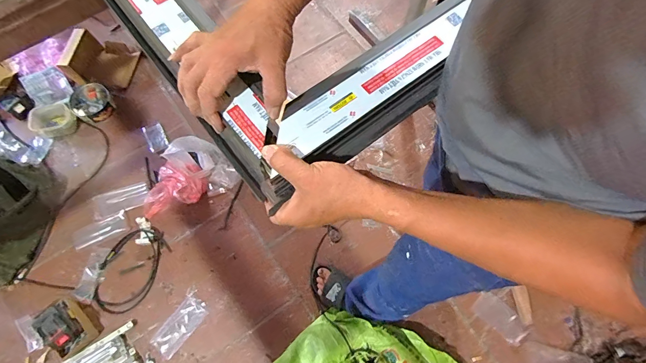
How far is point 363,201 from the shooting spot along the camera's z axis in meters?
0.343

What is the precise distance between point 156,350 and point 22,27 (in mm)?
966

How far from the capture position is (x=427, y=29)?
438 mm

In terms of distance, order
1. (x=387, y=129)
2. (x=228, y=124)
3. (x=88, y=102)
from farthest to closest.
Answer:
(x=88, y=102)
(x=387, y=129)
(x=228, y=124)

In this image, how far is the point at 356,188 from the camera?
345mm

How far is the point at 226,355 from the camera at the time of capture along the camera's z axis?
111.9 cm

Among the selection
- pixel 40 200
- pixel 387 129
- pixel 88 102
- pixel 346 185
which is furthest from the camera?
pixel 88 102

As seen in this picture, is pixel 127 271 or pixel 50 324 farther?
pixel 127 271

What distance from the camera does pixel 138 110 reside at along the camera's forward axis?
1379 mm

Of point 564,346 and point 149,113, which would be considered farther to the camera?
point 149,113

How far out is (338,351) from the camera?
1011 millimetres

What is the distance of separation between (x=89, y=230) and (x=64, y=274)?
157mm

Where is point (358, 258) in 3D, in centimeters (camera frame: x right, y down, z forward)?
(12.4, 27.0, 121.5)

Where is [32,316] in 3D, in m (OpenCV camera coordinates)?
(-0.904, 0.421, 1.081)

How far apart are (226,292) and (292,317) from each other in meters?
0.237

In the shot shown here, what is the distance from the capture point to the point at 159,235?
3.995 ft

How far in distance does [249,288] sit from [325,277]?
0.857 feet

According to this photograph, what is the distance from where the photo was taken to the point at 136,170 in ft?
4.273

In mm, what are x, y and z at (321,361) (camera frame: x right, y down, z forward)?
(-5, 518, 1001)

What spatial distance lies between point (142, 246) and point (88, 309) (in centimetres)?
24.4

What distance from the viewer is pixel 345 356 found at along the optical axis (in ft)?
3.280

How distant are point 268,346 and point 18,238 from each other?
900 millimetres

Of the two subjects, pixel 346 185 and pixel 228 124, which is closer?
pixel 346 185
